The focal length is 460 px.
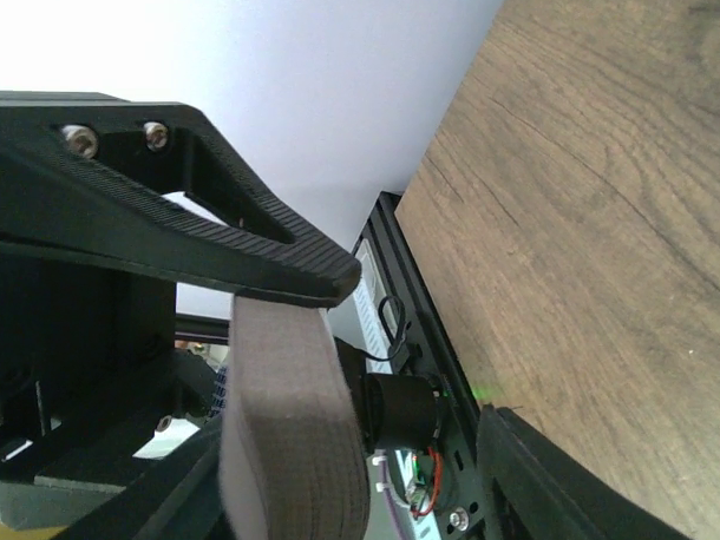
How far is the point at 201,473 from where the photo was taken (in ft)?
0.217

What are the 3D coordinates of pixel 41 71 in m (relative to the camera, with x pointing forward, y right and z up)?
(0.447, -0.313, 0.196)

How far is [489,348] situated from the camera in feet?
1.187

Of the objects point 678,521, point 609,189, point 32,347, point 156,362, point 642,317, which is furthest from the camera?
point 609,189

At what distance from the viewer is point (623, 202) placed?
273mm

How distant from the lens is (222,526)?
77 mm

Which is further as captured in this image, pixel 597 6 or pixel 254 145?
pixel 254 145

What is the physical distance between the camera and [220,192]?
11.8 cm

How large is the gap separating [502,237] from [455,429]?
0.158m

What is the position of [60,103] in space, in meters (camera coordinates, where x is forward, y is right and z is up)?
(0.102, -0.067, 0.037)

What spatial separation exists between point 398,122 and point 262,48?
0.175m

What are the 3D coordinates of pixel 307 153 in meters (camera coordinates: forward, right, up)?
(0.559, -0.064, 0.141)

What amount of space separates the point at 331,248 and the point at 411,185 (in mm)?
445

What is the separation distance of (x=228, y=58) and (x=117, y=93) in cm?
12.1

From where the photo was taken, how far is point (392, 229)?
55.5 cm

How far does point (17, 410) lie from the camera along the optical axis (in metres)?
0.123

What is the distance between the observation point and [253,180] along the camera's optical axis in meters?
0.117

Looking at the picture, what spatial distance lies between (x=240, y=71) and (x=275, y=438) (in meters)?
0.491

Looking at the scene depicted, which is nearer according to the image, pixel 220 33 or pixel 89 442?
pixel 89 442

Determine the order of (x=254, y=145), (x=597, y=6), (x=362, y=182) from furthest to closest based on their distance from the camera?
(x=362, y=182), (x=254, y=145), (x=597, y=6)

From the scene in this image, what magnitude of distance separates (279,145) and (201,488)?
516 mm

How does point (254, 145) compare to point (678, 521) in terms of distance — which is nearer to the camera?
point (678, 521)

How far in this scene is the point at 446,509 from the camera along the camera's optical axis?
1.181 ft
